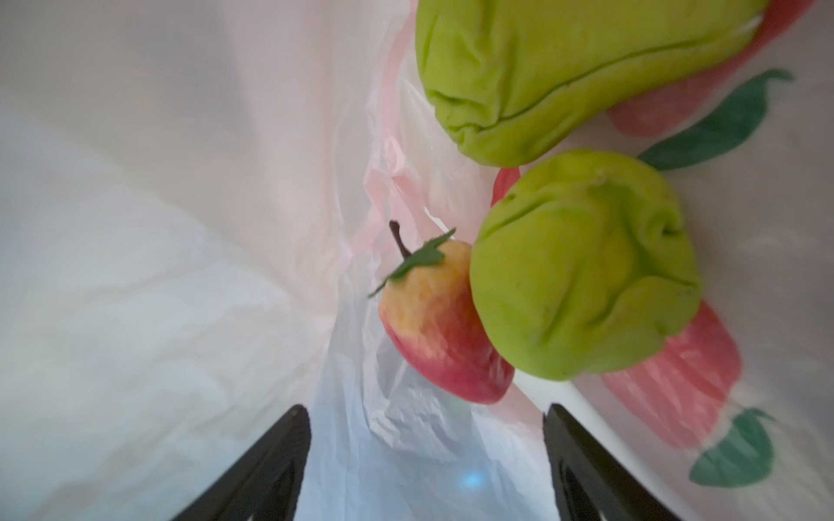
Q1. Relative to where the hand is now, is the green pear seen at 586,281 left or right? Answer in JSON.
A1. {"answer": "right"}

